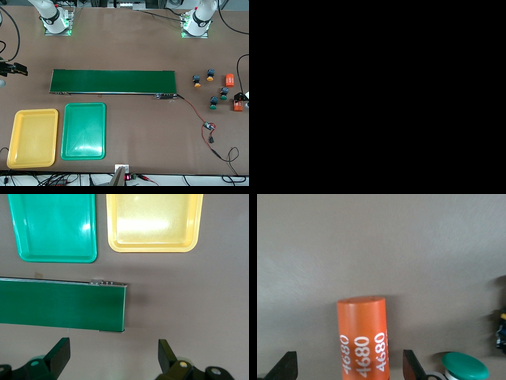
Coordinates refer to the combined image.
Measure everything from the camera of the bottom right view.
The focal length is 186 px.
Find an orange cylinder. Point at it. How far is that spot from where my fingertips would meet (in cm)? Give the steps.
Where the fingertips would meet: pixel (350, 355), depth ≈ 16.4 cm
Orange cylinder: pixel (363, 348), depth ≈ 16.0 cm
Forward = object depth − fingertip depth = 16.0 − 16.4 = -0.4 cm
Right of the fingertips ≈ 1.1 cm
Down from the fingertips ≈ -0.7 cm
Straight-line distance = √(forward² + right² + down²) = √((-0.4)² + 1.1² + (-0.7)²) = 1.4 cm
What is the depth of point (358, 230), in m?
0.19
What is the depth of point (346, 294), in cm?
19.6
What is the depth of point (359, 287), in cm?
19.4
